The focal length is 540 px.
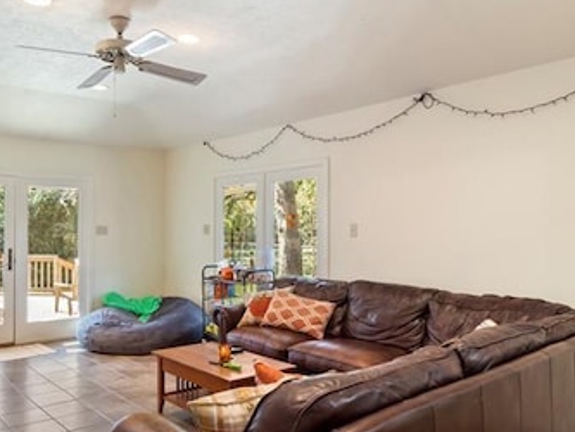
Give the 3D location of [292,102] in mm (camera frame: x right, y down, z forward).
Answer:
(21, -1040, 5207)

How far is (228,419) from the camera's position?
163cm

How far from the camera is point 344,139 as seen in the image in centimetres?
527

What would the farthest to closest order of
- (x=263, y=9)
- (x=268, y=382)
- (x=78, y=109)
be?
(x=78, y=109) → (x=263, y=9) → (x=268, y=382)

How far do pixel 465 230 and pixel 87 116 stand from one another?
3.99 meters

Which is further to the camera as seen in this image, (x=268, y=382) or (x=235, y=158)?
(x=235, y=158)

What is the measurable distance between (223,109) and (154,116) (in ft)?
3.05

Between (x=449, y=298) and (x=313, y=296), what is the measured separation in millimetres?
1225

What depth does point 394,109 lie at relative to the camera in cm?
491

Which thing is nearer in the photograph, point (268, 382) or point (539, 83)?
point (268, 382)

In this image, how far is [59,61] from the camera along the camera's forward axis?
4.23 metres

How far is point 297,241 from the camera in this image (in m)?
5.68

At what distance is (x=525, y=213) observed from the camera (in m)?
4.06

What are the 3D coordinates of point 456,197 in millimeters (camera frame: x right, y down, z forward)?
(1286, -123, 4437)

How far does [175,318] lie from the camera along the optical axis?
5.95m

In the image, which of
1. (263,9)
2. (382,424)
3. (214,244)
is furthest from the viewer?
(214,244)

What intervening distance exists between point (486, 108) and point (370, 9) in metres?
1.40

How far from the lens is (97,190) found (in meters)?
6.69

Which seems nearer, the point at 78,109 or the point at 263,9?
the point at 263,9

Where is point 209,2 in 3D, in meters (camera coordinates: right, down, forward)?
(-0.47, -1.23, 3.24)

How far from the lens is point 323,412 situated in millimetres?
1411

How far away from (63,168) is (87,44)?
297 cm

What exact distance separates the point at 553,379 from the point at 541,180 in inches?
79.7
